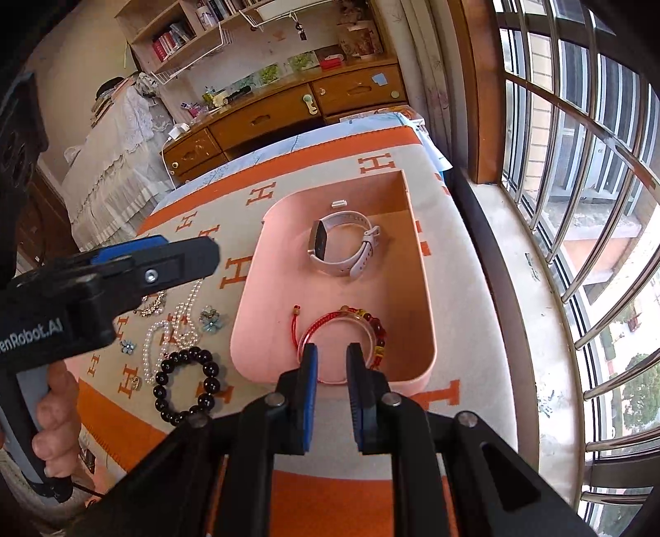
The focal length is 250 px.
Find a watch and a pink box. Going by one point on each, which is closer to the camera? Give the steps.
Watch: pixel (351, 267), depth ≈ 20.2 cm
Pink box: pixel (283, 278), depth ≈ 22.8 cm
Depths: 20.2 < 22.8
Answer: watch
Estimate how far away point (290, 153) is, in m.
0.410
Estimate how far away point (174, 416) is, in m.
0.178
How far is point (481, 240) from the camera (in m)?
0.713
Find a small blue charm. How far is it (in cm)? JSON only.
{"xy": [211, 321], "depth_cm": 23.0}
